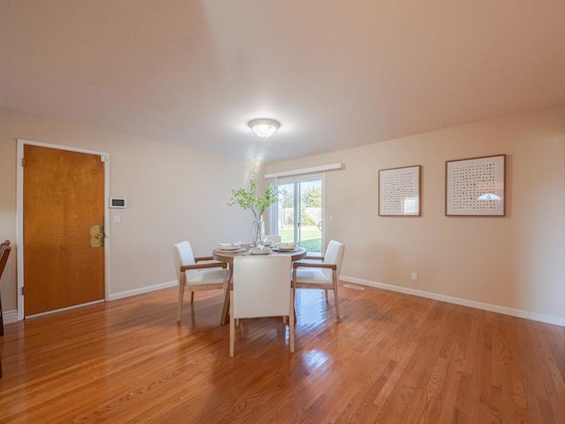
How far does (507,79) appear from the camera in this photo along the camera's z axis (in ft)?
6.93

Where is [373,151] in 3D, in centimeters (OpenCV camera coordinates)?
(147, -97, 405)

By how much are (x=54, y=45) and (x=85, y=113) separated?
51.7 inches

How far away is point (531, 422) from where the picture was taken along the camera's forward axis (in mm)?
1409

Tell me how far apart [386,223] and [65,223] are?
14.2 ft

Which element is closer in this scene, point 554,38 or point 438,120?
point 554,38

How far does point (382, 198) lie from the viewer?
3.94 metres

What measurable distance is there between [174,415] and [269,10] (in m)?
2.37

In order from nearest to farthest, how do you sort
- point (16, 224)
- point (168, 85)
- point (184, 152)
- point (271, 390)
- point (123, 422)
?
point (123, 422)
point (271, 390)
point (168, 85)
point (16, 224)
point (184, 152)

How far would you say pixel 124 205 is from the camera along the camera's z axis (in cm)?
357

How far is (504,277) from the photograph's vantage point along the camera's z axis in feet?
9.56

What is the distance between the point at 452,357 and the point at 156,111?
3668mm

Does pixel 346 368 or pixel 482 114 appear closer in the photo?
pixel 346 368

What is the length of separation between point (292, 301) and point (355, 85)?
1.98 m

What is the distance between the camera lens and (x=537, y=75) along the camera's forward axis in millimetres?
2053

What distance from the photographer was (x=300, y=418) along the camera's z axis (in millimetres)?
1445

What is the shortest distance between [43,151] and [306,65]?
3.14m

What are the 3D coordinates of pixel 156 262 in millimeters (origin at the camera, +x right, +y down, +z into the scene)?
(-1941, 779, 3888)

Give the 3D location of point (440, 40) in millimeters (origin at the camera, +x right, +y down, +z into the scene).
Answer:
(1025, -1112, 1640)

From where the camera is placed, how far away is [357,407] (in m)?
1.53

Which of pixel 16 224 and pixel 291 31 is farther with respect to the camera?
pixel 16 224

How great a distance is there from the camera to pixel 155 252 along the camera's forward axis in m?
3.89

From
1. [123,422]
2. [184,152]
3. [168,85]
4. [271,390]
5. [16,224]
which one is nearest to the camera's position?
[123,422]
